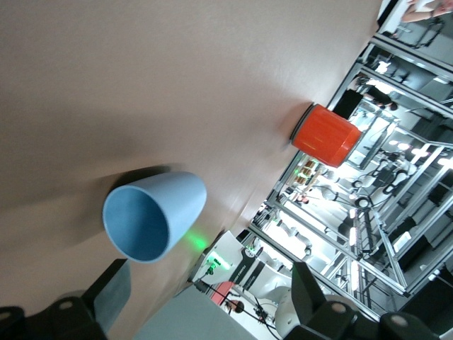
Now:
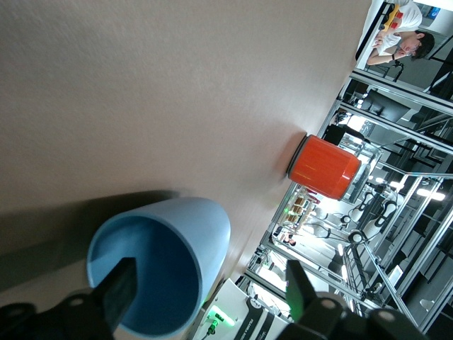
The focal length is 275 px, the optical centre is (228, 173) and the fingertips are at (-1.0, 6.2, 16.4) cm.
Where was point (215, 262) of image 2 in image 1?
[186, 225]
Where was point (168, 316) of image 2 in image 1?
[152, 251]
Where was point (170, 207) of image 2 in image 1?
[154, 184]
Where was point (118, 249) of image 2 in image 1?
[123, 211]
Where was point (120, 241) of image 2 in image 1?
[123, 205]
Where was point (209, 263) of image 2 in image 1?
[180, 226]
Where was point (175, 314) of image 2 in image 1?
[156, 250]
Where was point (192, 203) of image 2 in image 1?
[175, 178]
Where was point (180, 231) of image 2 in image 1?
[159, 202]
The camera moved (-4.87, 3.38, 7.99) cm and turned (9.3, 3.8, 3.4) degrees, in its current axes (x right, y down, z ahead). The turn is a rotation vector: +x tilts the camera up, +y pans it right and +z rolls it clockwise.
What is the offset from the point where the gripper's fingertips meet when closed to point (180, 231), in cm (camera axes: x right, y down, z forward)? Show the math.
In image 1: (159, 202)
Lens distortion: small
With the camera's turn undone = (159, 202) rotated by (-9.3, -3.8, -3.4) degrees = (140, 254)
Shift in x = 140 − 180 = -40 px
Pixels from centre = 140 − 228 = -88 px
Depth = (focal length × move right − pixels from centre × move ahead) ÷ shift = (275 × (-4.87) − (-88) × 7.99) ÷ (-40) = (-1339.25 − (-703.12)) ÷ (-40) = -636.13 ÷ (-40) = 15.9 cm
Right of the camera = (x − centre x) × depth ÷ focal length = (180 − 228) × 15.9 ÷ 275 = -2.8 cm
Down from the camera = (y − centre y) × depth ÷ focal length = (231 − 173) × 15.9 ÷ 275 = 3.4 cm
Offset = (right, down, depth) − fingertips = (-2.8, 3.4, 15.9) − (-1.0, 6.2, 16.4) = (-1.8, -2.8, -0.5) cm
Between the fingers? no
